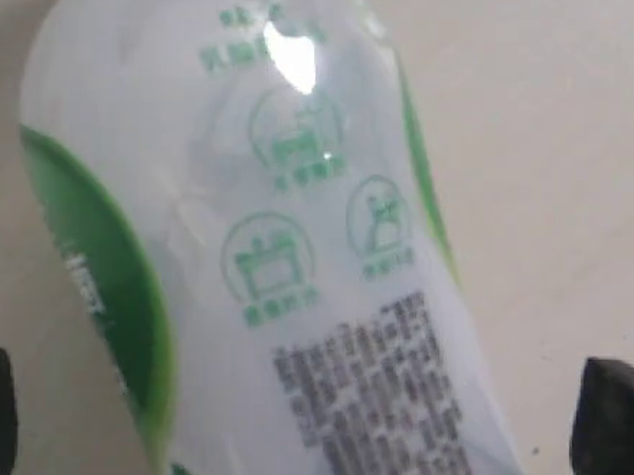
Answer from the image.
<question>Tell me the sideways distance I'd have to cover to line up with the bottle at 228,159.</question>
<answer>1.1cm to the left, approximately.</answer>
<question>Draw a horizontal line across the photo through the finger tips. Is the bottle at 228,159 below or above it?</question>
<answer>The bottle at 228,159 appears above the finger tips in the photo.</answer>
